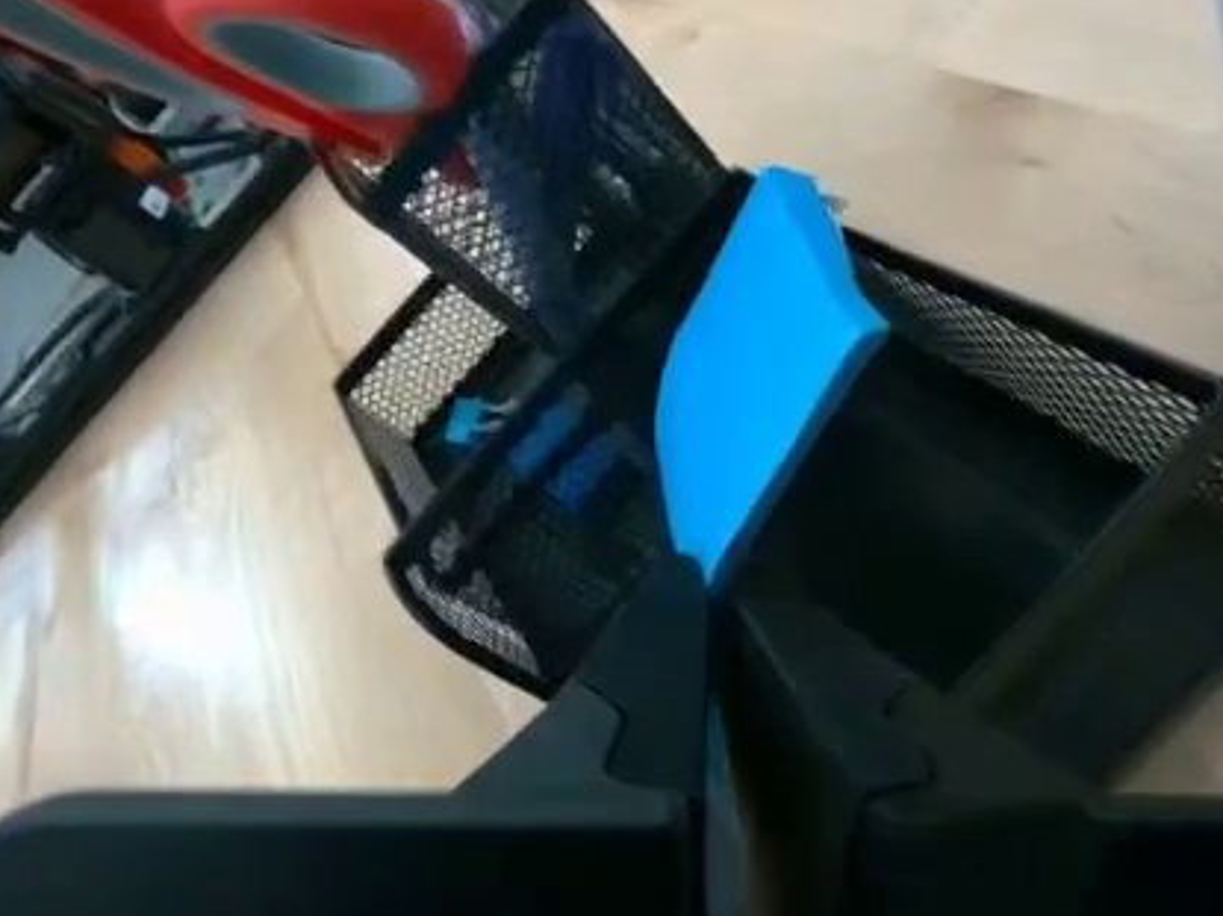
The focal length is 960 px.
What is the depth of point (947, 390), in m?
0.186
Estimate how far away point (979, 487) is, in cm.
17.1
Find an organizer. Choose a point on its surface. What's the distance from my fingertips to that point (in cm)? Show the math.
Where the fingertips would meet: at (705, 593), depth ≈ 10.9 cm
Organizer: at (543, 181), depth ≈ 16.6 cm
Ahead = object depth − fingertip depth = 16.6 − 10.9 = 5.7 cm
Right of the fingertips ≈ -2.3 cm
Down from the fingertips ≈ -6.2 cm
Distance = √(ahead² + right² + down²) = √(5.7² + (-2.3)² + (-6.2)²) = 8.7 cm
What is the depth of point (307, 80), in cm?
13.5
